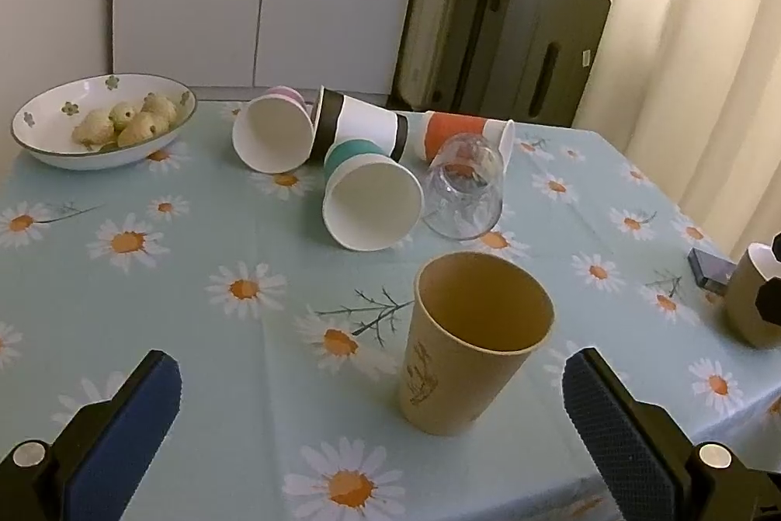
Question: From the camera's view, which of left or right makes the statement 'the beige paper cup near (482,314) lies to the ___ of the brown cup near (758,265)' true?
Answer: left

Question: Sweeping your eyes left to right across the picture, which one do you see second, the beige paper cup near (482,314) or the brown cup near (758,265)?
Answer: the brown cup

Question: Laying a cloth over one half of the frame, left or right, which half leaves the part of the bowl near (43,124) uncovered?
Answer: right

